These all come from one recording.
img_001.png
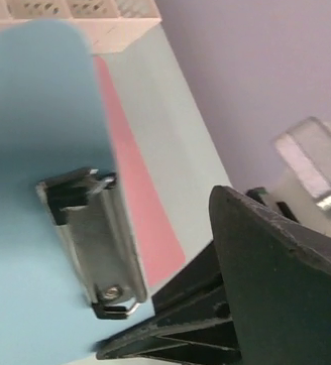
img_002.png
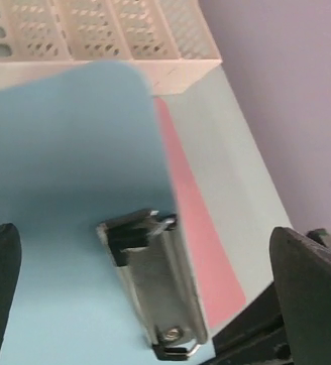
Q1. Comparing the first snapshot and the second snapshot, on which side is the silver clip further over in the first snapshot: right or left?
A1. Left.

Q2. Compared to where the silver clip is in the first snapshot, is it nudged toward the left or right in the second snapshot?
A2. Right.

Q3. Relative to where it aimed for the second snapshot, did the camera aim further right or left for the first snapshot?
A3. Right.

